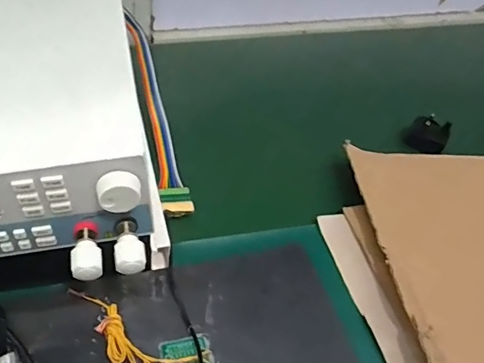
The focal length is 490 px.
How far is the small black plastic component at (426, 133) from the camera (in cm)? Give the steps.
Opposite edges: (402, 134), (450, 134)
Real span ~ 6.4 cm
Span in the image = 450 - 402 = 48 px
Distance from the camera = focal length * real span / span in the image = 490 * 6.4 / 48 = 65.3 cm
